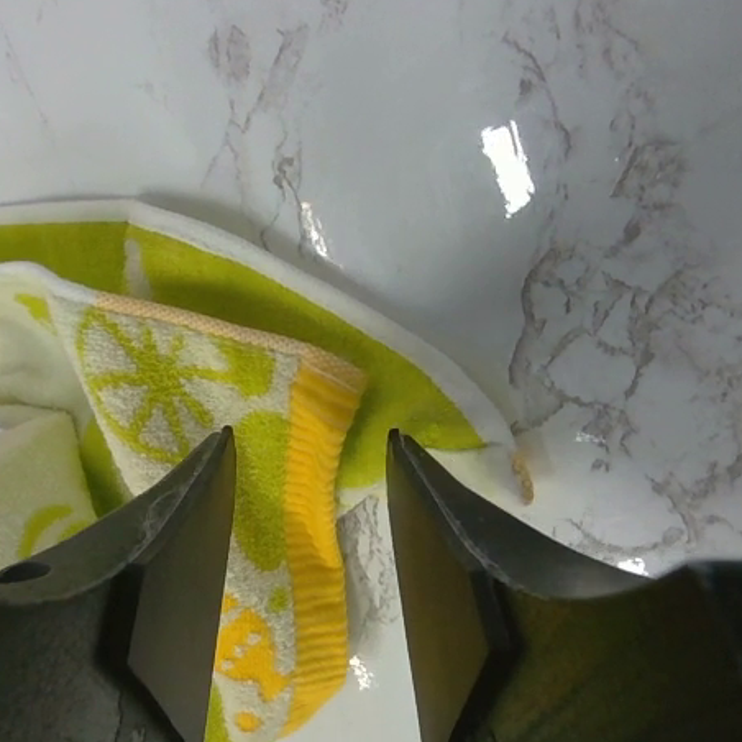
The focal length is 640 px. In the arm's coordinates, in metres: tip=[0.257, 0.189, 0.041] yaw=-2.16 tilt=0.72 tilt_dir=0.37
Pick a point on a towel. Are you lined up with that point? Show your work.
Towel: pixel (99, 307)
Going straight down, the gripper lands at: (349, 414)
Gap right in the image: about -0.068 m
Gap up in the image: about 0.019 m
Image right, in the arm's axes = (cos(yaw), sin(yaw)) = (cos(-2.16), sin(-2.16)) = (-0.556, -0.831)
Image up, in the arm's axes = (-sin(yaw), cos(yaw)) = (0.831, -0.556)
Move = gap right * image right + gap up * image up = -0.068 * (-0.556, -0.831) + 0.019 * (0.831, -0.556) = (0.054, 0.046) m
Goal = tip + move = (0.257, 0.189) + (0.054, 0.046) = (0.311, 0.235) m
Distance to move = sqrt(0.054^2 + 0.046^2) = 0.071 m
Lined up (within 0.02 m)? 0.071 >= 0.02, so no
